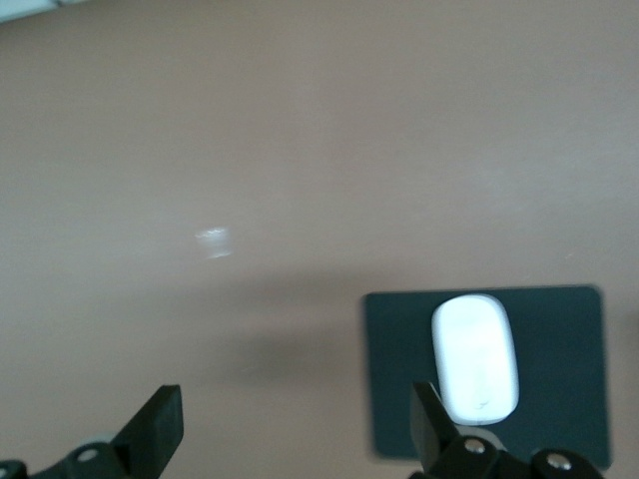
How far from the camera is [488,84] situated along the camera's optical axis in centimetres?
33.6

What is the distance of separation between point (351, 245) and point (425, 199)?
8.0 centimetres

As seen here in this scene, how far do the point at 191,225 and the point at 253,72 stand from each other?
16.6 centimetres

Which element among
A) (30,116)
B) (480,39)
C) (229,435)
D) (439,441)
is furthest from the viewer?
(30,116)

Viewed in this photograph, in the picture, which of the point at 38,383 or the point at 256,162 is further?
the point at 38,383

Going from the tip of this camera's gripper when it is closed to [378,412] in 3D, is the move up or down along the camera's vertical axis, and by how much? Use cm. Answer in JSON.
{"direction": "down", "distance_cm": 10.1}

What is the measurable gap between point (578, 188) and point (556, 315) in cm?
11.1

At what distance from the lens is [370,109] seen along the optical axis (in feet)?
1.174

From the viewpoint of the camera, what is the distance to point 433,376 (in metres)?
0.360

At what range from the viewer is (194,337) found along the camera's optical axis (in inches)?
16.12

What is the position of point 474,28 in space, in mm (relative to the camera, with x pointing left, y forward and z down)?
(-133, 336, -189)

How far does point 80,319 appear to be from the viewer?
43.9cm

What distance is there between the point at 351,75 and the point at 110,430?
466 millimetres

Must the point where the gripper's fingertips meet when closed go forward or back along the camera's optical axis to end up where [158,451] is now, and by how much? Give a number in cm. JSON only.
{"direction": "back", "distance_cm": 3.6}

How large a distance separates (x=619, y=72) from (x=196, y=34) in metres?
0.386

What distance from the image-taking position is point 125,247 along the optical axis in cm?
42.1

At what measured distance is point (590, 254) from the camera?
326 mm

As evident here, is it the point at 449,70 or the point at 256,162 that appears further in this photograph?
the point at 256,162

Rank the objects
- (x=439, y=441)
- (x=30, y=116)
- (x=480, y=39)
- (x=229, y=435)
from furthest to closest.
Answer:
(x=30, y=116), (x=229, y=435), (x=480, y=39), (x=439, y=441)

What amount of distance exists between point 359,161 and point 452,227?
4.11 inches

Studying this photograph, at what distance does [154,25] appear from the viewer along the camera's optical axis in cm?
40.0

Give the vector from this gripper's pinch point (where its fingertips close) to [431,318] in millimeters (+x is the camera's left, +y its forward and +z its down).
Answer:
(-111, 193, 7)

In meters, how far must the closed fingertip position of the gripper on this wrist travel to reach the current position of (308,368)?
0.229

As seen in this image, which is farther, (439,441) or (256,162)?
(256,162)

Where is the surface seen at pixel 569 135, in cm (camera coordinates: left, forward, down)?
(-20.9, 32.5, -9.2)

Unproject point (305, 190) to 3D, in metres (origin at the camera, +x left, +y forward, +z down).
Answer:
(0.017, 0.376, -0.052)

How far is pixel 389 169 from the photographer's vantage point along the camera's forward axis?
357 mm
